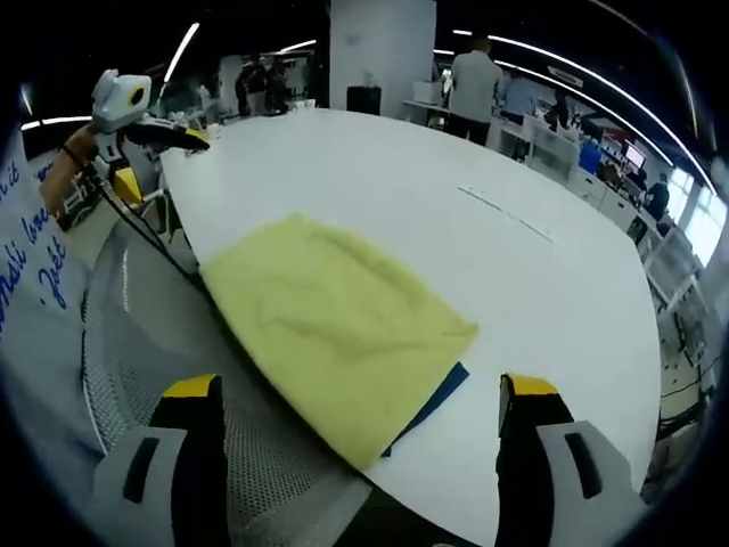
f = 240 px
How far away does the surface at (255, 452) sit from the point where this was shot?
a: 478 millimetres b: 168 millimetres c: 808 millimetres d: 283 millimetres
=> b
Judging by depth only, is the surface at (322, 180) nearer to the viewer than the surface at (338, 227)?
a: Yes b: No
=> b
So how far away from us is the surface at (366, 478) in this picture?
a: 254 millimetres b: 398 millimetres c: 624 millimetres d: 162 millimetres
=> d
